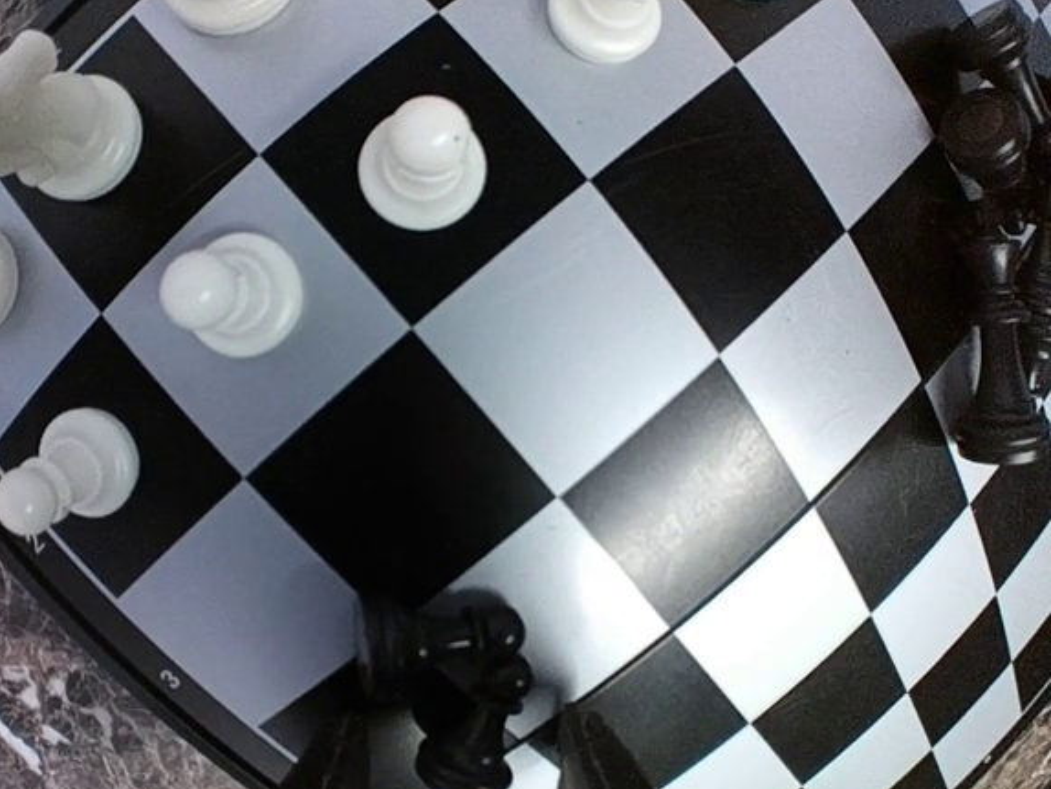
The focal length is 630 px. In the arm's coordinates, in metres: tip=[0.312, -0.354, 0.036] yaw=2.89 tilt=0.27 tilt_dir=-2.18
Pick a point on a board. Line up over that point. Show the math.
Board: pixel (645, 401)
Where the gripper would land: (464, 742)
Error right in the picture ~ 0.027 m
Error up in the picture ~ 0.055 m
Picture right, in the arm's axes = (cos(yaw), sin(yaw)) = (cos(2.89), sin(2.89)) = (-0.969, 0.249)
Picture up, in the arm's axes = (-sin(yaw), cos(yaw)) = (-0.249, -0.969)
Move = error right * picture right + error up * picture up = 0.027 * (-0.969, 0.249) + 0.055 * (-0.249, -0.969) = (-0.040, -0.047) m
Goal = tip + move = (0.312, -0.354) + (-0.040, -0.047) = (0.272, -0.401) m
Length of the move = sqrt((-0.040)**2 + (-0.047)**2) = 0.062 m
Already lined up (within 0.02 m)? 0.062 >= 0.02, so no
